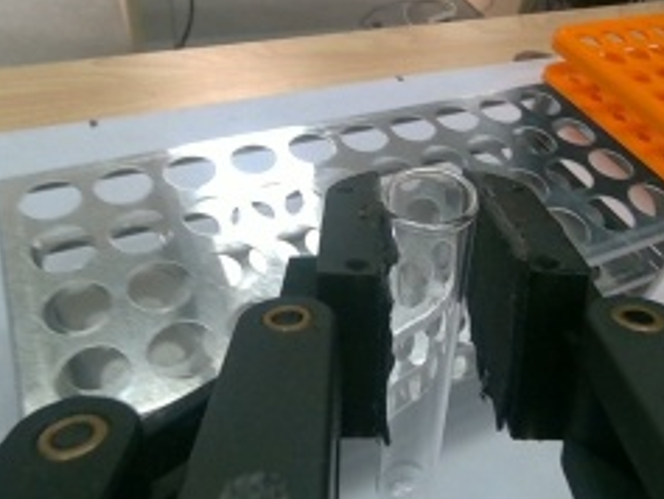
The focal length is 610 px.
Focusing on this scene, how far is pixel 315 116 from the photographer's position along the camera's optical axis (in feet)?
1.225

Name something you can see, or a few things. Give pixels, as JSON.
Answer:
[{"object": "clear glass test tube", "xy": [421, 312]}]

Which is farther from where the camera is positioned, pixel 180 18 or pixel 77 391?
pixel 180 18

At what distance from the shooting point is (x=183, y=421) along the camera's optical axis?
71 mm

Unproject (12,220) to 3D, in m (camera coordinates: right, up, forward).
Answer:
(-0.101, 0.010, 0.197)

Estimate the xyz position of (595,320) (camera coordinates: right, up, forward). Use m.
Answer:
(0.032, -0.009, 0.072)

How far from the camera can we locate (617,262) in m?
0.248

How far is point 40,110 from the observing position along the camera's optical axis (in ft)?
1.257

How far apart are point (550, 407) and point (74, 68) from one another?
1.375ft

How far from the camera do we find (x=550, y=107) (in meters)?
0.275

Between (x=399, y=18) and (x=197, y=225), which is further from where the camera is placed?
(x=399, y=18)

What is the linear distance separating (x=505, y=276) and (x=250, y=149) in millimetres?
162

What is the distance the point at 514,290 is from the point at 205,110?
0.316 meters

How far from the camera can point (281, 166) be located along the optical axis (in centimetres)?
22.7

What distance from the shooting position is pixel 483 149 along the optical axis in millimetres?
245

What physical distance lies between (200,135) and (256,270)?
0.594ft

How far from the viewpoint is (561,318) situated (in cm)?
7.9

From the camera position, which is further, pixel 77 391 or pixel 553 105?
pixel 553 105
